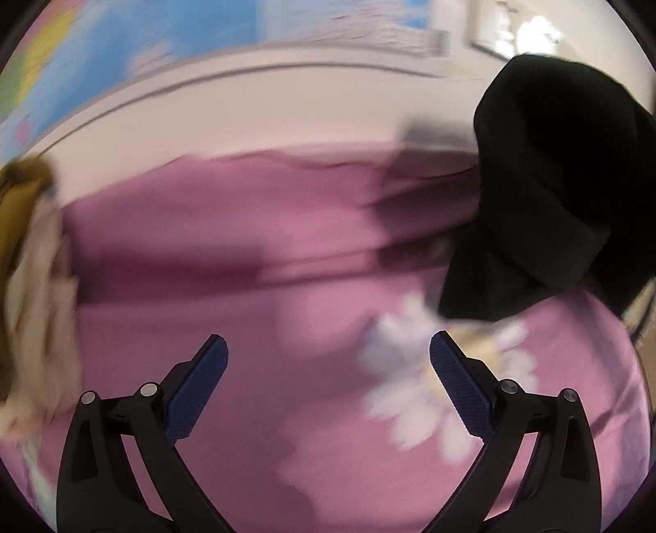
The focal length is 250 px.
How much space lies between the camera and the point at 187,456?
0.101 m

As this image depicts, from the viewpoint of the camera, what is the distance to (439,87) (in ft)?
0.535

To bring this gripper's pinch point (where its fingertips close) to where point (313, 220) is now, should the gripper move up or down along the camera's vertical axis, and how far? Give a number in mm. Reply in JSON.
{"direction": "up", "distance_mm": 76}

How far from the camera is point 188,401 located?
7.0cm

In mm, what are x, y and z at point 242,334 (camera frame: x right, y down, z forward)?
(-56, 46, 160)

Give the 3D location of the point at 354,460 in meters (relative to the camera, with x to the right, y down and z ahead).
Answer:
(0.016, 0.108, 0.109)

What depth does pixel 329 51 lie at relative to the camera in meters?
0.134

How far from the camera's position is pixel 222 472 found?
0.323 feet

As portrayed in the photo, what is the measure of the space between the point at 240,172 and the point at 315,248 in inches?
3.77

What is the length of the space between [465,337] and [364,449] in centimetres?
10.7

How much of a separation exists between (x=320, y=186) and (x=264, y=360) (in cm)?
15.0

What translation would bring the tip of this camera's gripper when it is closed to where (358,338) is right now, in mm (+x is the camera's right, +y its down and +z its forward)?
(22, 13, 31)

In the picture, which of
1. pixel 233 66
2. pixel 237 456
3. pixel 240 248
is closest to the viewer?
pixel 237 456

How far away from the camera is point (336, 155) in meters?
0.202

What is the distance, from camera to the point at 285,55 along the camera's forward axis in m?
0.138

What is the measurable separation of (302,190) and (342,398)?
16.5cm

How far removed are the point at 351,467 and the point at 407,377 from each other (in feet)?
0.216

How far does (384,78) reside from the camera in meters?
0.156

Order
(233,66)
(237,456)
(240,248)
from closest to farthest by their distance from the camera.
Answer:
(237,456), (233,66), (240,248)

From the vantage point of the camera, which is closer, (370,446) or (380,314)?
(370,446)

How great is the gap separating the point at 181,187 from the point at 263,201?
0.070 m

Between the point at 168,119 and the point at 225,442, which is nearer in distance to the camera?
the point at 225,442

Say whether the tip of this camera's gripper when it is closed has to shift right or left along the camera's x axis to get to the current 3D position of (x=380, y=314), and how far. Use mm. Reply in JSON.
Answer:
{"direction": "right", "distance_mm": 39}

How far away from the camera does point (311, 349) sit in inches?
6.13

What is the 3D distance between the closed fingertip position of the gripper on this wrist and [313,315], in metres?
0.043

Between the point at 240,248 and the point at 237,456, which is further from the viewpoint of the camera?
the point at 240,248

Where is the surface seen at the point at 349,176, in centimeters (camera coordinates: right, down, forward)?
(2.2, -8.0, 21.7)
